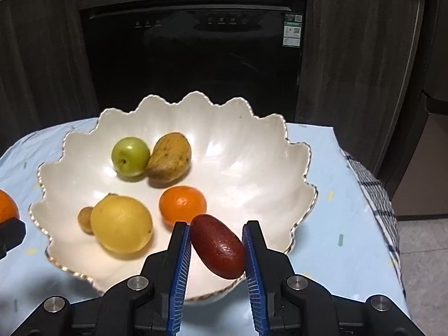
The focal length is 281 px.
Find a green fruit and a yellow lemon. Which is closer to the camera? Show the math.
Green fruit: at (129, 157), depth: about 32.0 cm
Yellow lemon: at (121, 224), depth: about 22.9 cm
Compare the depths: 22.9 < 32.0
Closer to the camera: yellow lemon
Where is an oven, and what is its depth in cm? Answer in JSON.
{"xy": [193, 48], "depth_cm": 68.7}
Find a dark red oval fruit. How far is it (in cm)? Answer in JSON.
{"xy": [216, 246], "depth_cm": 10.3}
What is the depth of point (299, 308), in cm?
6.5
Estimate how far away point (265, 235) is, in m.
0.252
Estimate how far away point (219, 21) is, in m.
0.636
